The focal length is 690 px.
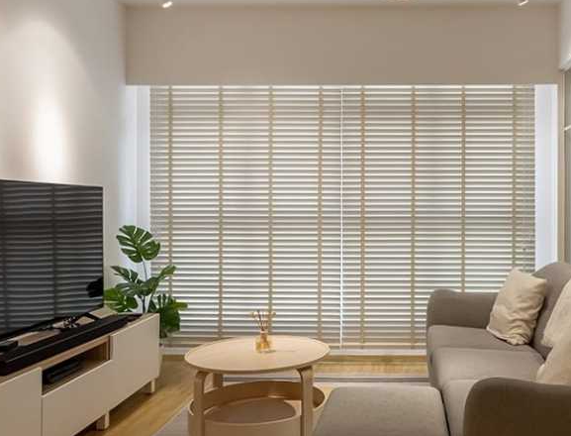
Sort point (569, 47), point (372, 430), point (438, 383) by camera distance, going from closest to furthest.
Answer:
point (372, 430), point (438, 383), point (569, 47)

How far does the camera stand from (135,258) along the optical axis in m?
5.13

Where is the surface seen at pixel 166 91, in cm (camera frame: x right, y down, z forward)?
(-100, -106, 585)

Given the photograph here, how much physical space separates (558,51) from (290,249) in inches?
103

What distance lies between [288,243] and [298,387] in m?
2.03

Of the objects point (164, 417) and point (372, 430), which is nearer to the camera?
point (372, 430)

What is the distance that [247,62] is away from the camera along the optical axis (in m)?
5.59

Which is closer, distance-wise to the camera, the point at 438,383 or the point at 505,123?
the point at 438,383

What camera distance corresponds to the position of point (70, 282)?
3.82m

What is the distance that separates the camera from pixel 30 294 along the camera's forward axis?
11.2 ft

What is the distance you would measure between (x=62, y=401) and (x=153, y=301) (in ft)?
6.55

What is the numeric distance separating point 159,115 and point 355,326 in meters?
2.41

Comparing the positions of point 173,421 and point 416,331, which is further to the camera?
point 416,331

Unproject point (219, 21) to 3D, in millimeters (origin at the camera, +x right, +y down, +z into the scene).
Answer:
(-532, -1568, 5601)

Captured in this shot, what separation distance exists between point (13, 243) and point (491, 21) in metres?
4.01

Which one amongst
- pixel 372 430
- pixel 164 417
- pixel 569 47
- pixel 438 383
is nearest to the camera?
pixel 372 430

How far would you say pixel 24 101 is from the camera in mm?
3970

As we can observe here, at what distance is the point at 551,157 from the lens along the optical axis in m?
5.59

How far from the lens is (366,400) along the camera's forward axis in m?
2.70

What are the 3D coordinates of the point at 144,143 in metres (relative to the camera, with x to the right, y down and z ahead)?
(-1.19, -0.63, 5.85)

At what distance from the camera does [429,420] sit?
2.46 m

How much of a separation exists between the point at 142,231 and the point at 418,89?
2505 mm

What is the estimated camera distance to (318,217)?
5753 mm
